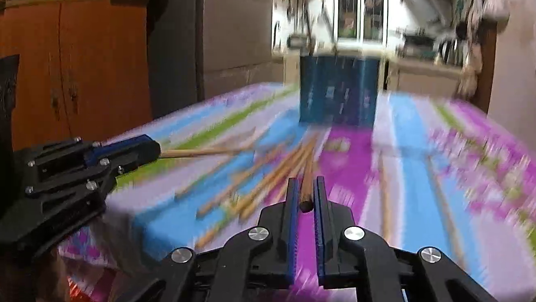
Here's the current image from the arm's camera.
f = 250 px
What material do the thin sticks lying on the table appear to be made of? The thin sticks appear to be made of wood.
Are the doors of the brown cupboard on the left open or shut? The doors of the brown cupboard appear to be shut.
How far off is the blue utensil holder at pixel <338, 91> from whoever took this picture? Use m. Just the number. 0.447
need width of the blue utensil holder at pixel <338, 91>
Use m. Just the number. 0.144
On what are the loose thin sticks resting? Most of the loose sticks are resting on a table covered with a colourful striped and floral cloth.
